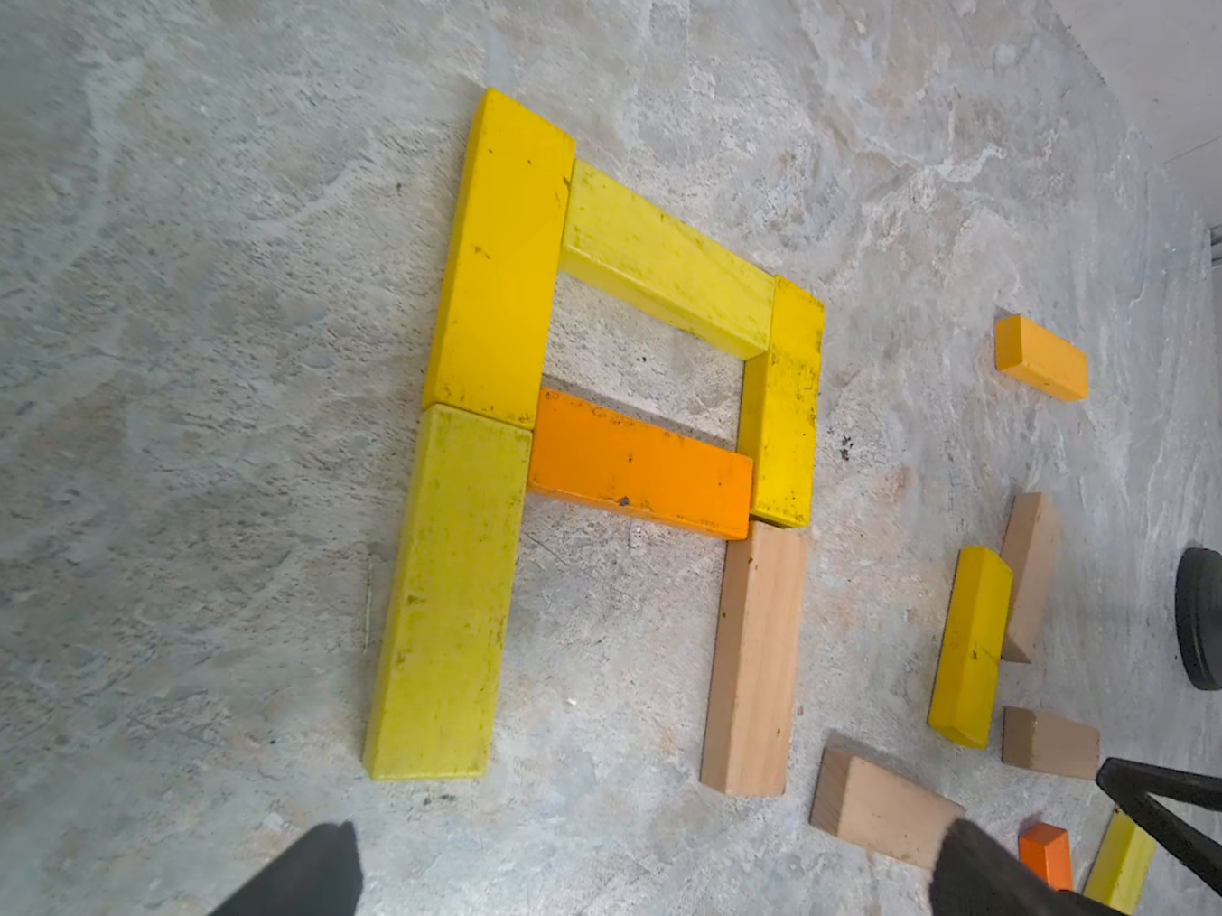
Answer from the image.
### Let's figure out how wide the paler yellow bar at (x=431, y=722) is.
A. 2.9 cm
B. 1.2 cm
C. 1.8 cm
A

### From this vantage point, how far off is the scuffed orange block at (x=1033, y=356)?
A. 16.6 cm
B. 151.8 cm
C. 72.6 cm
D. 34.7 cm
D

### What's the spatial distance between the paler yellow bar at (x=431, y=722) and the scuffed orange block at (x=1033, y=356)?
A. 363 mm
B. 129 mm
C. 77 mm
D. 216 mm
A

